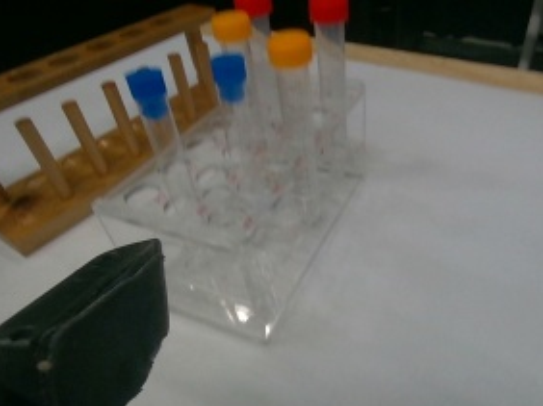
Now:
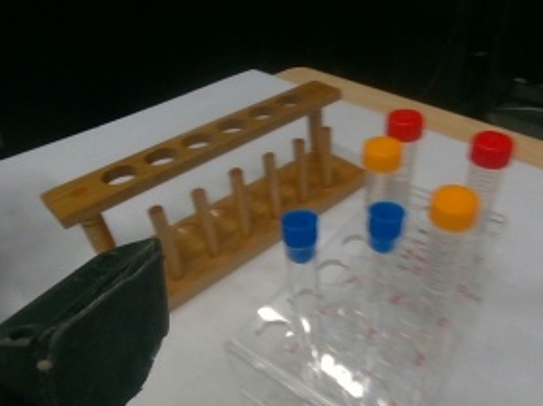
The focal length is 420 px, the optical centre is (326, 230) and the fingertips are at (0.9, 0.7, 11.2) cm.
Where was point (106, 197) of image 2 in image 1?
out of view
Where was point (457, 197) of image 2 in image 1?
[288, 37]
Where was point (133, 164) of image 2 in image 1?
out of view
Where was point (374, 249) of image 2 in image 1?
[222, 99]
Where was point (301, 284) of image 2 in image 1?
[163, 145]
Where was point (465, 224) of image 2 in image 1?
[300, 59]
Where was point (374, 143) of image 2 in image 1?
[223, 16]
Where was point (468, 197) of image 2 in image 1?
[299, 35]
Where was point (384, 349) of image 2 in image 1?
[247, 191]
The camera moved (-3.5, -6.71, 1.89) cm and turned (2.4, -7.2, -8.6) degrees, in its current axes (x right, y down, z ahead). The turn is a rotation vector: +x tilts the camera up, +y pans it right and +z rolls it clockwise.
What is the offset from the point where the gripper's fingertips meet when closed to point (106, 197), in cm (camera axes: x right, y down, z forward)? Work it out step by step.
In image 1: out of view, so can't triangulate
Depth by eye ~ 25.3 cm
Right of the camera = (x - centre x) * depth / focal length = (106 - 326) * 25.3 / 420 = -13.3 cm
Down from the camera = (y - centre y) * depth / focal length = (197 - 230) * 25.3 / 420 = -2.0 cm
Offset = (right, down, depth) - fingertips = (-13.3, -2.0, 25.3) - (0.9, 0.7, 11.2) = (-14.2, -2.7, 14.1) cm
Between the fingers? no
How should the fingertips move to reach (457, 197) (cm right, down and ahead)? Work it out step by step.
In image 1: (288, 37)
Lens distortion: small
Corrected for the turn = (288, 37) rotated by (-2.4, 7.2, 8.6) degrees = (368, 58)
Disparity in y = 58 - 197 = -139 px
Pixels from centre = 58 - 230 = -172 px
Depth = (focal length * move down - pixels from centre * move ahead) / disparity = (420 * (-6.71) - (-172) * 1.89) / (-139) = (-2818.2 - (-325.08)) / (-139) = -2493.12 / (-139) = 17.9 cm
Right of the camera = (x - centre x) * depth / focal length = (457 - 326) * 17.9 / 420 = 5.6 cm
Down from the camera = (y - centre y) * depth / focal length = (197 - 230) * 17.9 / 420 = -1.4 cm
Offset = (right, down, depth) - fingertips = (5.6, -1.4, 17.9) - (0.9, 0.7, 11.2) = (4.7, -2.1, 6.7) cm
Between the fingers? no
